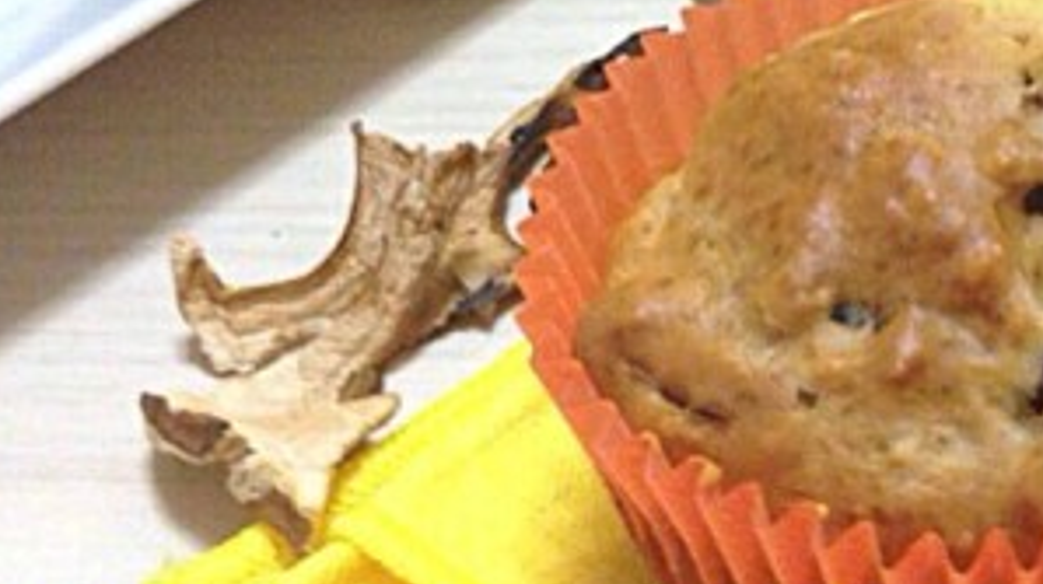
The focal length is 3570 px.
I'd like to know the distance between the muffin at pixel (988,326) and the dried porcini mushroom at pixel (351,309). Use mm. Roughly is fine. Spell it out. Answer: Seventy-five millimetres
Would you say the muffin at pixel (988,326) or the dried porcini mushroom at pixel (351,309) is farther from the camera? Answer: The dried porcini mushroom
